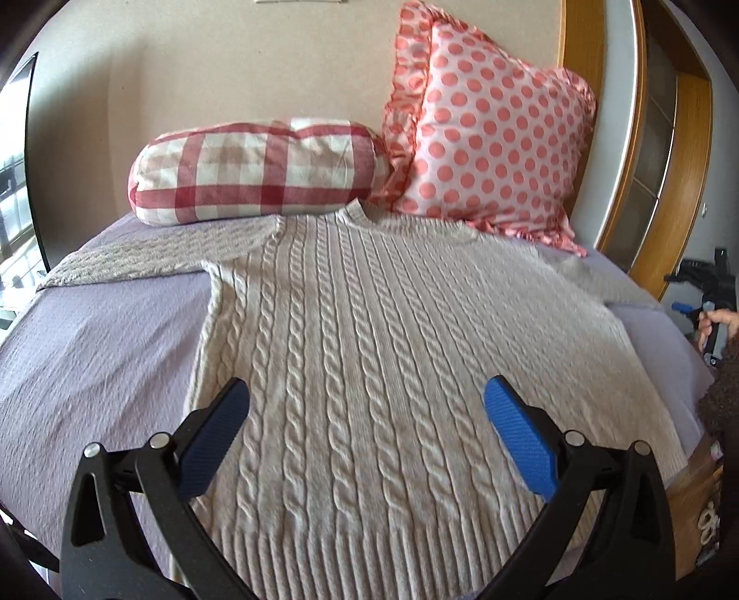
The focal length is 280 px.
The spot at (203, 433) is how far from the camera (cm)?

6.9 cm

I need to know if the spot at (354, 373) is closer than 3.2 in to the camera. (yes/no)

no

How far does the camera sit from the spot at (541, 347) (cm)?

23.1 cm

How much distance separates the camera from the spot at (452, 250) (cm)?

38.1 cm

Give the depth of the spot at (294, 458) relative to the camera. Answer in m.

0.131 m

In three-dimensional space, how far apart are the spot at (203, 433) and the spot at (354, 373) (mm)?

125 mm

